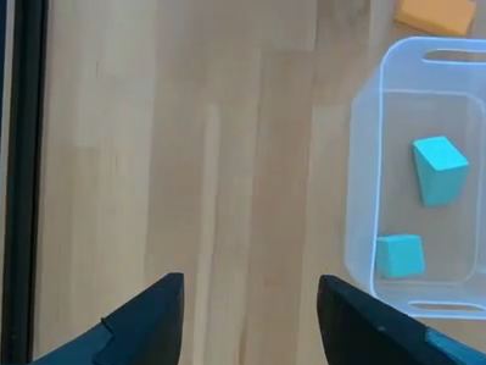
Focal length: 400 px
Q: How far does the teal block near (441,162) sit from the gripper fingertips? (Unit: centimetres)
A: 29.0 cm
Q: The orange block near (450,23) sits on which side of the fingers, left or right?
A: right
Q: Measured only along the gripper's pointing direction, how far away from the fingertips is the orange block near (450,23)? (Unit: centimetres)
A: 28.6 cm
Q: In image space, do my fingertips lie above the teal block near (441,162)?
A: no
